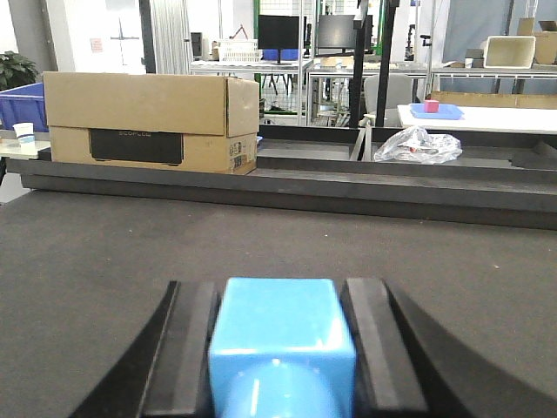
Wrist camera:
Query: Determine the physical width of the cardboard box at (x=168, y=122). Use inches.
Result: 8.4 inches
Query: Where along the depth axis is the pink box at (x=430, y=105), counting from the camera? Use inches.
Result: 82.3 inches
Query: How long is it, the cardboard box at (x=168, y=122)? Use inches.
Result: 19.9 inches
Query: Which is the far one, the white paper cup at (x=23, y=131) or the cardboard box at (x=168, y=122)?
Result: the white paper cup
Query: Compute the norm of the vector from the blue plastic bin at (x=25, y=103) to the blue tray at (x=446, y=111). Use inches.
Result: 71.3 inches
